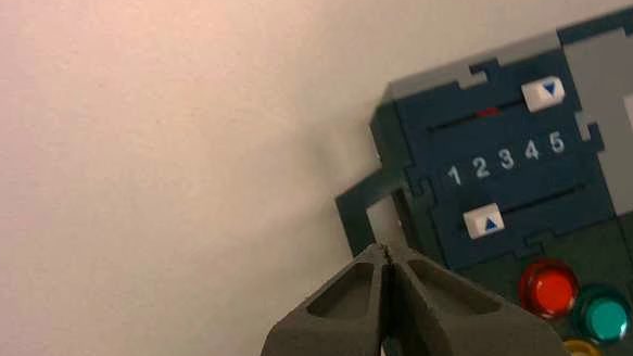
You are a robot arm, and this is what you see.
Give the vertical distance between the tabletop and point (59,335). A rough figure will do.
0 centimetres
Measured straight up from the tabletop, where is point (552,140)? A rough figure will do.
9 centimetres
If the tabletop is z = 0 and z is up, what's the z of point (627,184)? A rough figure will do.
9 centimetres
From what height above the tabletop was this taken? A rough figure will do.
34 centimetres
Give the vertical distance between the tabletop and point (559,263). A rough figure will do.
9 centimetres
